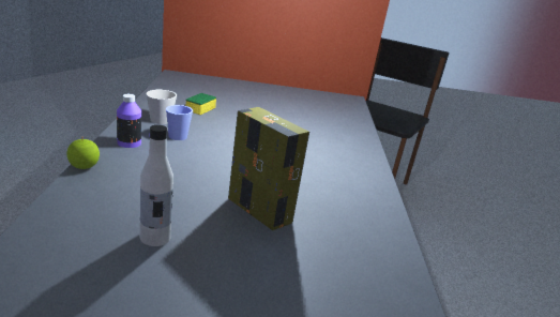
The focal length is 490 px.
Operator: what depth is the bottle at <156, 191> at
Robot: 0.858 meters
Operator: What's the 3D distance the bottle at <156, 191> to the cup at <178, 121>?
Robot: 0.510 meters
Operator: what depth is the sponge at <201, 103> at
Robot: 1.563 meters
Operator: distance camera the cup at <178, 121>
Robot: 1.339 meters
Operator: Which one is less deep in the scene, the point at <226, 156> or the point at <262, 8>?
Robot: the point at <226, 156>
